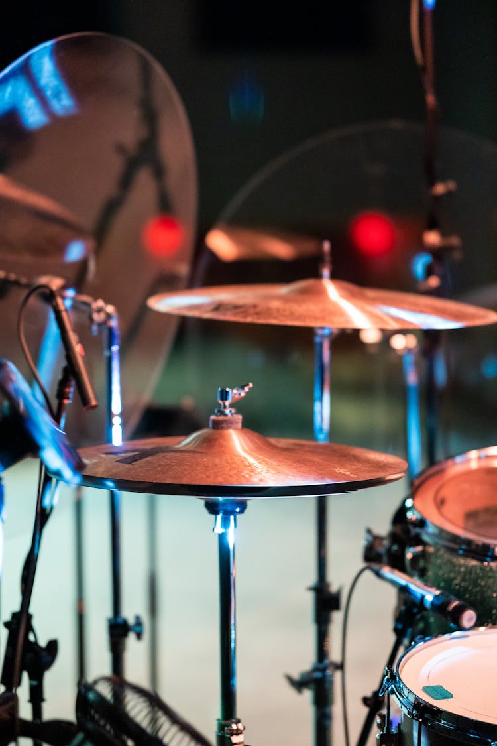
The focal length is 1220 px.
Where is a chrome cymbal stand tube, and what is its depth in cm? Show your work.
Location: (114, 437)
Edge pixels: (105, 303), (114, 673)
Size in pixels = √((114 − 105)² + (673 − 303)²) = 370 px
True size ≈ 49.8 cm
Depth = focal length × true size / size in pixels = 1220 × 49.8 / 370 = 164.2 cm
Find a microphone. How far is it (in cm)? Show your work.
Location: (73, 352)
Edge pixels: (51, 288), (92, 409)
Size in pixels = √((92 − 51)² + (409 − 288)²) = 128 px
True size ≈ 14.5 cm
Depth = focal length × true size / size in pixels = 1220 × 14.5 / 128 = 138.2 cm
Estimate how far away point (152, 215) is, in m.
1.954
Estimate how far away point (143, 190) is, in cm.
189.0
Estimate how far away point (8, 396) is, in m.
1.093
